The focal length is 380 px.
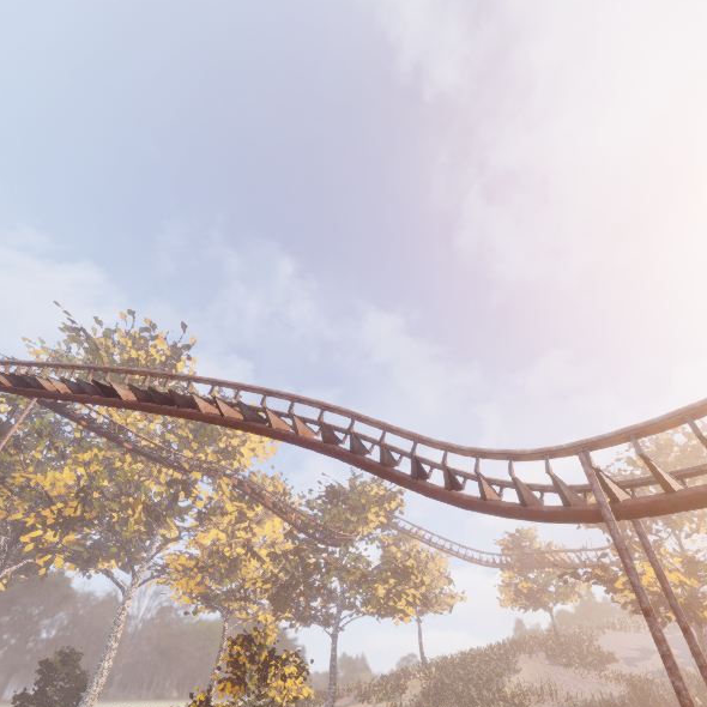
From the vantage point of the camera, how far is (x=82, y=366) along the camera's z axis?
45.8 feet

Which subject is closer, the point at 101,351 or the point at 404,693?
the point at 404,693

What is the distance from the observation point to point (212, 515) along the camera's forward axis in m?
37.8

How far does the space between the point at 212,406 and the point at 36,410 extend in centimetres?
4869

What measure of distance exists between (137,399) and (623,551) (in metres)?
14.1

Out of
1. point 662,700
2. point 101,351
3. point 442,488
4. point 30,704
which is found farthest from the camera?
point 101,351

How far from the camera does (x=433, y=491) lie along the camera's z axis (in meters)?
9.27

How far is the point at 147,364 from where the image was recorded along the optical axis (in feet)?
158

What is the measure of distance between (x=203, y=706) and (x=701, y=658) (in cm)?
1851

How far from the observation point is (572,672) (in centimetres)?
3445

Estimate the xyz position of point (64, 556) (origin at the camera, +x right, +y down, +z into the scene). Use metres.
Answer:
(-28.65, 20.32, 38.36)

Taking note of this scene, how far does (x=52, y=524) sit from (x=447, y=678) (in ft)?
133

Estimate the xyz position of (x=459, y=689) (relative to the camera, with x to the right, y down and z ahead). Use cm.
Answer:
(947, 3014, 3355)

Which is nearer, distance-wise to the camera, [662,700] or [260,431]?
[260,431]

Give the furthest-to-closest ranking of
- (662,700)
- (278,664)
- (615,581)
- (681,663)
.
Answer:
(681,663), (662,700), (615,581), (278,664)

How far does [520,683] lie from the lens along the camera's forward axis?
33255 millimetres

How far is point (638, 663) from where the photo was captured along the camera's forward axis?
34658mm

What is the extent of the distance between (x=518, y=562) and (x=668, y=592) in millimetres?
44571

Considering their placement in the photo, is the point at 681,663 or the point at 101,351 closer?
the point at 681,663

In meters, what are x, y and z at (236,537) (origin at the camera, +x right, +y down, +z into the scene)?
(-13.50, 21.51, 44.38)

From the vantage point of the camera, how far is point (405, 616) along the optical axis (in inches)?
1352

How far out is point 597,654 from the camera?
118 feet

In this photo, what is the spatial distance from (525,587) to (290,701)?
33940 millimetres
